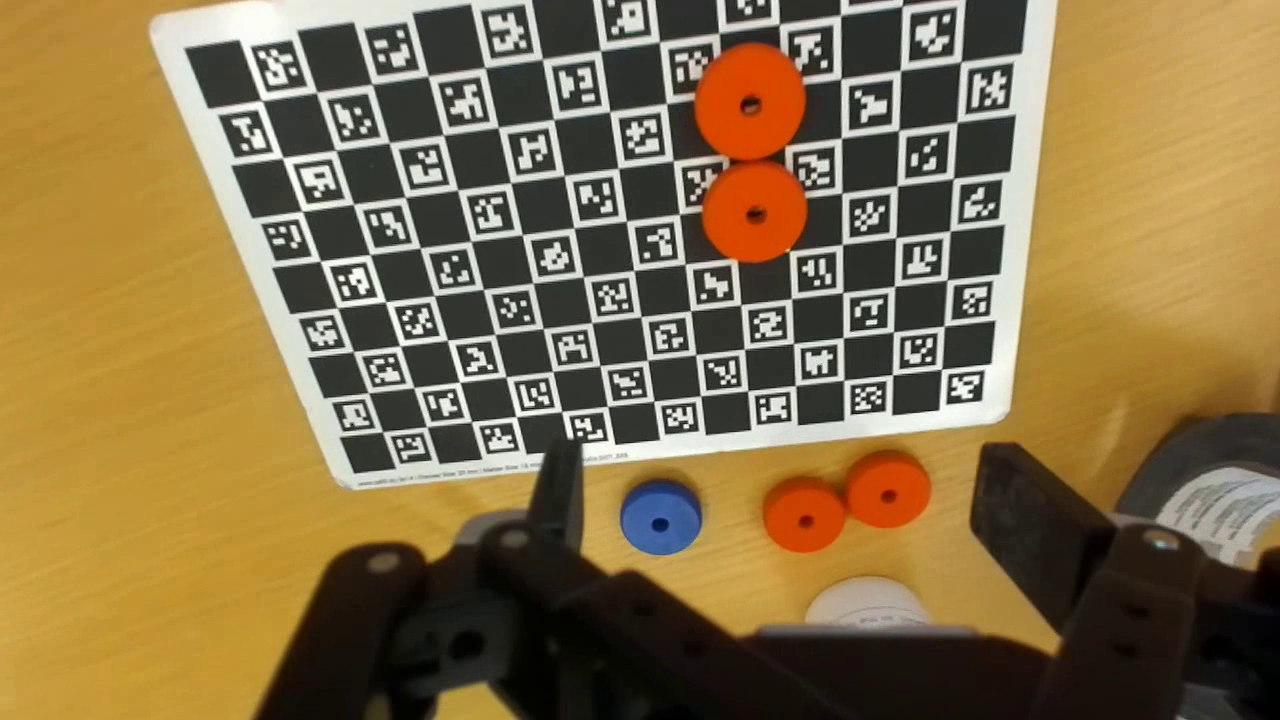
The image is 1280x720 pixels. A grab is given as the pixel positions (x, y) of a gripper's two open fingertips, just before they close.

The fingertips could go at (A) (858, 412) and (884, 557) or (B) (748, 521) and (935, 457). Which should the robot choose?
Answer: B

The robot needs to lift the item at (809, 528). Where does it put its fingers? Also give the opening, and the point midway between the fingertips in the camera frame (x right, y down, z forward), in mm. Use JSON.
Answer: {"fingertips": [[748, 525], [941, 473]], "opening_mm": 90, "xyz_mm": [92, 62, 337]}

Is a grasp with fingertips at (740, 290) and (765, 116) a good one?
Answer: No

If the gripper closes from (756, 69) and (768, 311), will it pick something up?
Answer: No

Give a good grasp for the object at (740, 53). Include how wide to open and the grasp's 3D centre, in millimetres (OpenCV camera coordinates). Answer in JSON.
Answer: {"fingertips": [[737, 17], [760, 273]], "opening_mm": 90, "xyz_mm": [38, -74, 260]}

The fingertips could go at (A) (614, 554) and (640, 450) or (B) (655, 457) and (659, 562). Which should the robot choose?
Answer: B

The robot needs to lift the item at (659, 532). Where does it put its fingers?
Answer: [[598, 511], [724, 512]]

